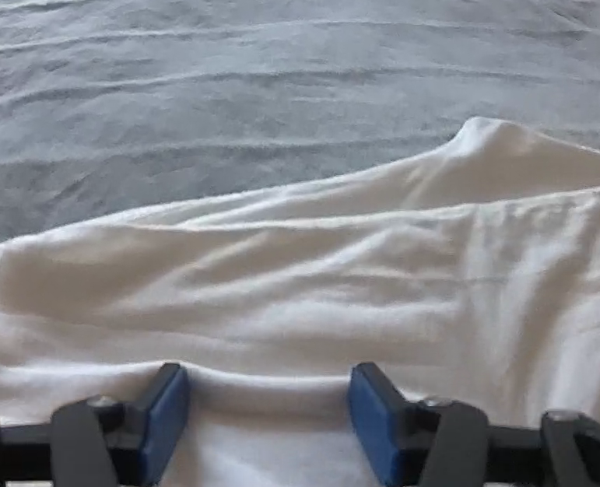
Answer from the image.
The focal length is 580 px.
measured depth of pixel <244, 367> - 7 inches
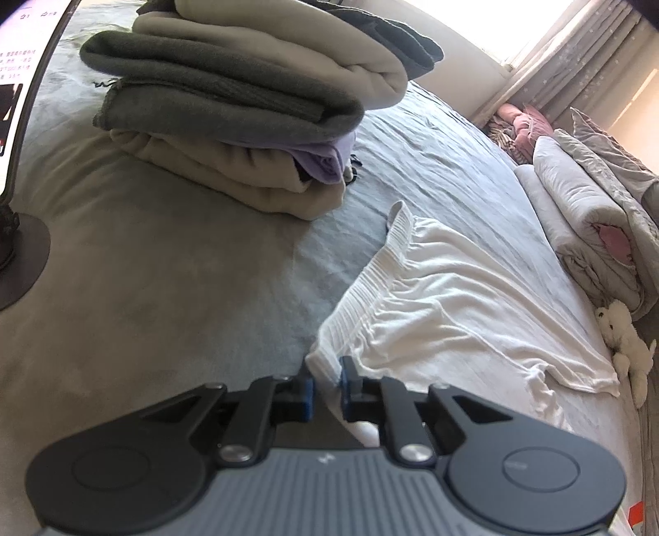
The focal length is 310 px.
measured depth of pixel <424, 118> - 27 inches
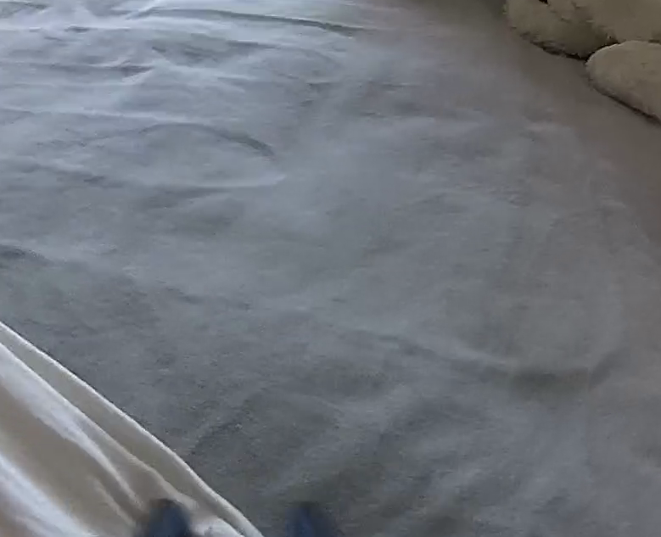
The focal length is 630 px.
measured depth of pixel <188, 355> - 8 inches
